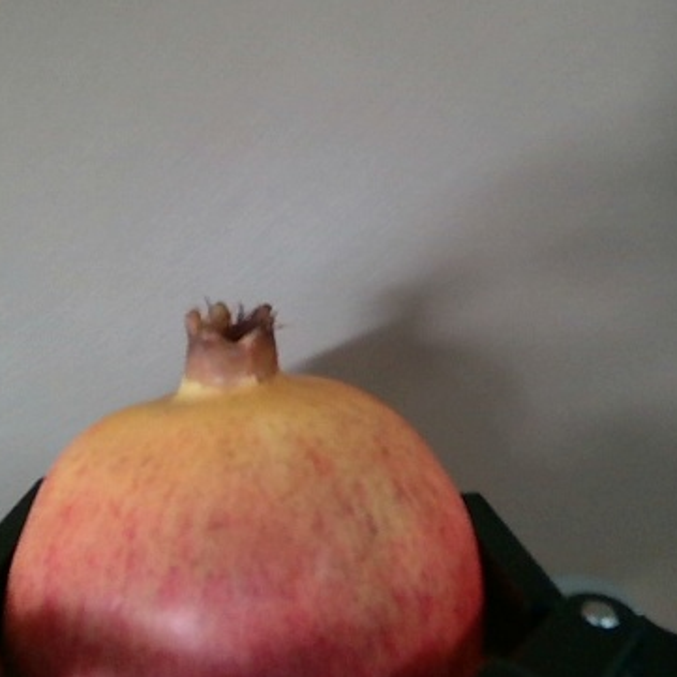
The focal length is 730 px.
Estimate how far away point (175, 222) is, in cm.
19.7
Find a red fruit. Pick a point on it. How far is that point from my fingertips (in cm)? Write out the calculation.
Where the fingertips would meet: at (270, 503), depth ≈ 16.4 cm
Red fruit: at (252, 527), depth ≈ 9.9 cm
Ahead = object depth - fingertip depth = 9.9 - 16.4 = -6.5 cm
Right of the fingertips ≈ 0.2 cm
Down from the fingertips ≈ -2.0 cm
Distance = √(ahead² + right² + down²) = √((-6.5)² + 0.2² + (-2.0)²) = 6.8 cm
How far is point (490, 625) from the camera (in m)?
0.114
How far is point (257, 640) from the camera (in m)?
0.092
